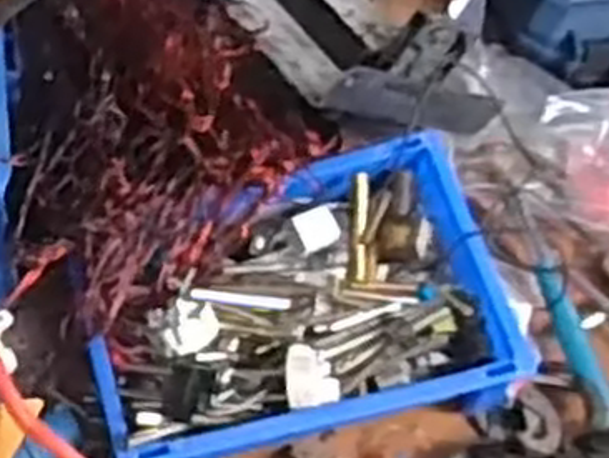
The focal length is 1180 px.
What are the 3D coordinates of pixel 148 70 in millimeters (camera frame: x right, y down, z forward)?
(-114, -116, 862)

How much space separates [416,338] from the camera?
35.12 inches

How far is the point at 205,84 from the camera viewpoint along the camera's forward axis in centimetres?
84.9

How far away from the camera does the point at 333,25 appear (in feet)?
3.349

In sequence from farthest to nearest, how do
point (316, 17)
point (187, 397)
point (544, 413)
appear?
point (316, 17)
point (544, 413)
point (187, 397)

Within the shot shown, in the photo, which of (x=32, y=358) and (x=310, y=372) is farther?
(x=32, y=358)

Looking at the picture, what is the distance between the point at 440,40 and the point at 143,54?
0.273 metres

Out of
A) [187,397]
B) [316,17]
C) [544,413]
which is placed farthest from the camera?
[316,17]

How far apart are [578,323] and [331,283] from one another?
203 millimetres

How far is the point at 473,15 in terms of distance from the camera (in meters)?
1.041

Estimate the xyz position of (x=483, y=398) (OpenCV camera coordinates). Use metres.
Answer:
(0.138, 0.132, 0.930)

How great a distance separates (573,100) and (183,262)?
0.386 metres

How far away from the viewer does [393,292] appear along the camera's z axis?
3.054ft

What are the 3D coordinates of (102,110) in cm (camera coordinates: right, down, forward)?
(-14.3, -8.4, 83.0)

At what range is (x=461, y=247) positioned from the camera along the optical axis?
36.58 inches

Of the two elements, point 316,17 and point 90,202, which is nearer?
point 90,202

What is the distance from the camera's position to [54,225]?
2.724ft

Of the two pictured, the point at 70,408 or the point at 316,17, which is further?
the point at 316,17

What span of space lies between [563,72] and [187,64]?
1.311 feet

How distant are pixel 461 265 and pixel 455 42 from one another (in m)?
0.212

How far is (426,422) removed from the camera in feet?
3.119

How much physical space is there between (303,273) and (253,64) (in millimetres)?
184

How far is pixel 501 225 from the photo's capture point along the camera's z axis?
3.308 feet
